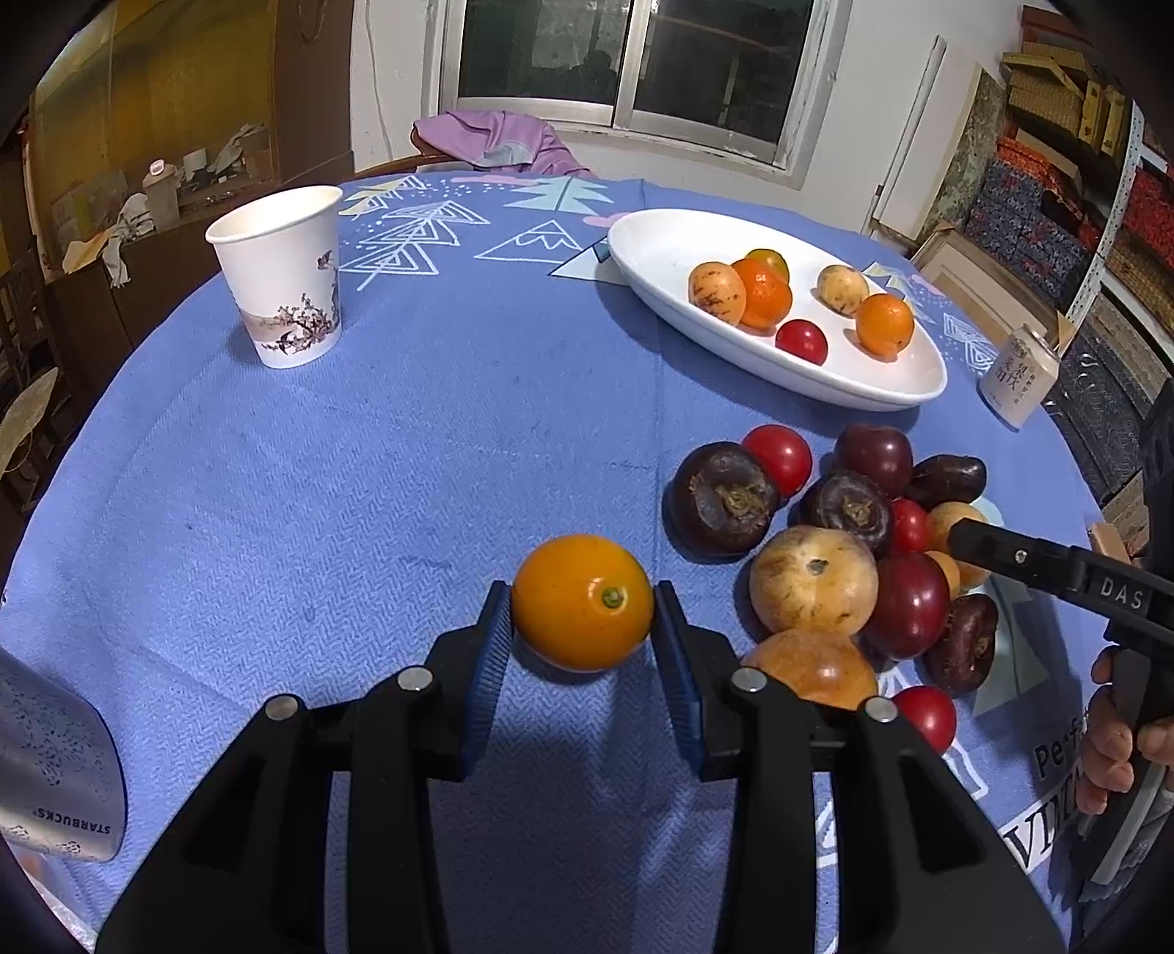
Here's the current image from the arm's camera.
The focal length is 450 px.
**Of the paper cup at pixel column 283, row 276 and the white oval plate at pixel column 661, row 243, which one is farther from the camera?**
white oval plate

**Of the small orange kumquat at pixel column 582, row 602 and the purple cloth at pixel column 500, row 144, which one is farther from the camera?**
purple cloth

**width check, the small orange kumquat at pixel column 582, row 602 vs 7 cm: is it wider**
No.

